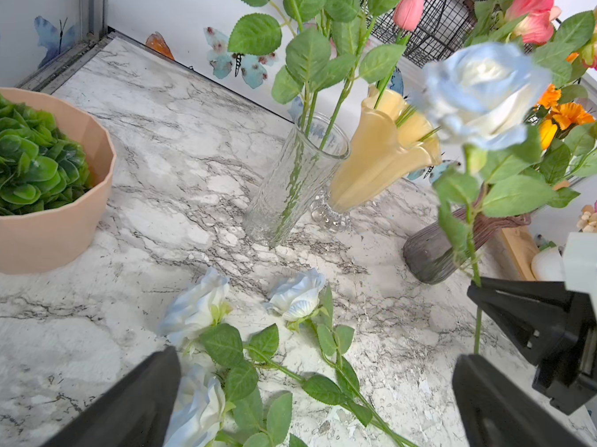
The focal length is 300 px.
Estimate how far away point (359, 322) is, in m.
0.467
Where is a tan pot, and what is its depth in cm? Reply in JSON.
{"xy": [35, 242], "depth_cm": 25.6}
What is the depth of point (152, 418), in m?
0.085
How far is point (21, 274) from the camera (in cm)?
29.7
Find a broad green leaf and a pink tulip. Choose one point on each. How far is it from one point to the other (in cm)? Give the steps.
Broad green leaf: at (256, 34), depth ≈ 26.5 cm
Pink tulip: at (410, 8), depth ≈ 37.8 cm
Difference in the image plane ≈ 19.4 cm
Depth difference = 37.8 - 26.5 = 11.3 cm
Straight-line distance = √(difference in the image plane² + depth difference²) = √(19.4² + 11.3²) = 22.5 cm
